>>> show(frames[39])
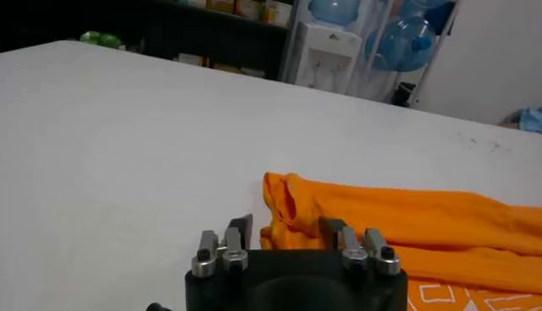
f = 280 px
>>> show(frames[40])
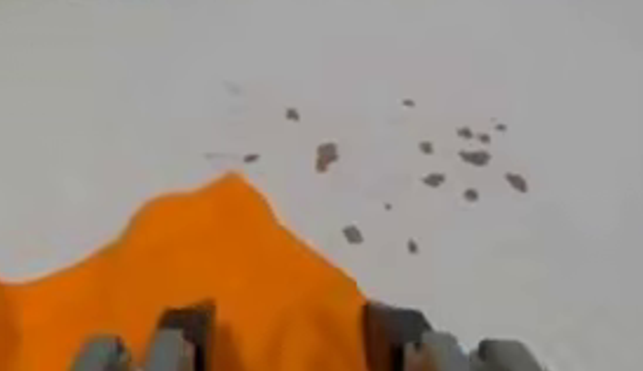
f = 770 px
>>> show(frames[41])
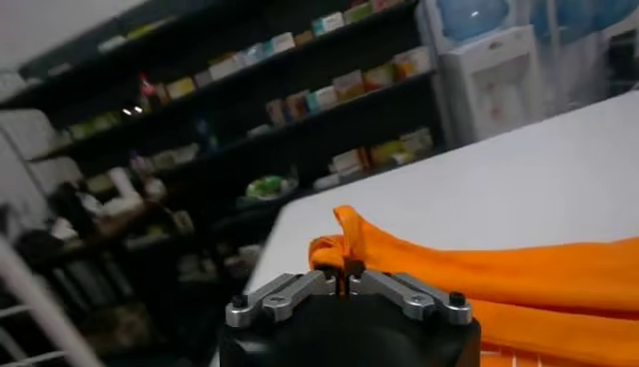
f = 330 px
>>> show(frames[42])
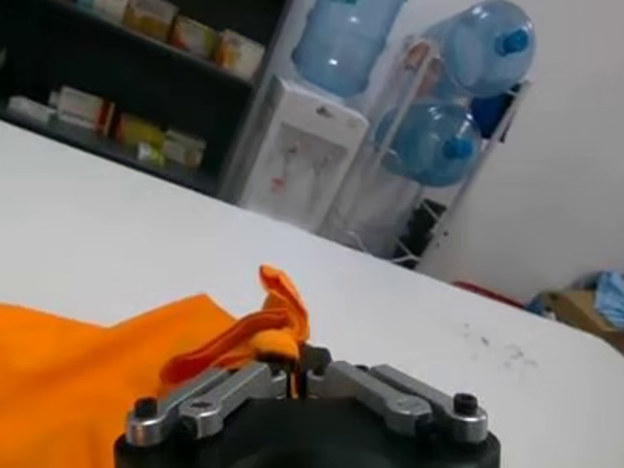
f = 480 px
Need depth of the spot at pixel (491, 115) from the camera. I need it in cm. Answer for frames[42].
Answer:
166.2
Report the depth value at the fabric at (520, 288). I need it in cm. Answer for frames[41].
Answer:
24.3
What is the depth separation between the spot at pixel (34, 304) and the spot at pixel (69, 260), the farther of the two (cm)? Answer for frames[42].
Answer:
6.4
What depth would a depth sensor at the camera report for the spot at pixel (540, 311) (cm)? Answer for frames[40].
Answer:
23.7
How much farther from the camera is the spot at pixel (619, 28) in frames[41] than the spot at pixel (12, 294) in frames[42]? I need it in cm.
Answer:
121.1
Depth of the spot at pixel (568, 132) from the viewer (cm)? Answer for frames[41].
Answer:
50.8
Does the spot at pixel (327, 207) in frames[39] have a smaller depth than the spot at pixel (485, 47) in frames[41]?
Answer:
Yep.
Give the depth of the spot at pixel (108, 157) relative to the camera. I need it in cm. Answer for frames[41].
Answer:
200.4
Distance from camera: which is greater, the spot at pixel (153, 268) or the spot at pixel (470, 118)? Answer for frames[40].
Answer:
spot at pixel (470, 118)
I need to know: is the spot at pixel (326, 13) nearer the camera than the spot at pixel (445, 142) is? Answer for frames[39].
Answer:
Nope.
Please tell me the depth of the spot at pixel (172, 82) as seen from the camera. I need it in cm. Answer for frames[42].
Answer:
170.4
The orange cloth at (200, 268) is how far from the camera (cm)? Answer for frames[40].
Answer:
26.1
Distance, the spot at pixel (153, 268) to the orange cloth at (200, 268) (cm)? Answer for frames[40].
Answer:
1.7
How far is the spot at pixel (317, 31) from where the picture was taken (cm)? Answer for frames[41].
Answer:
155.7
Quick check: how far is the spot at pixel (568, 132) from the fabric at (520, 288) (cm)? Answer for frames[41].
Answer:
39.1
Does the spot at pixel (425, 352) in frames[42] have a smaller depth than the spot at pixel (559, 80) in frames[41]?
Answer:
Yep.
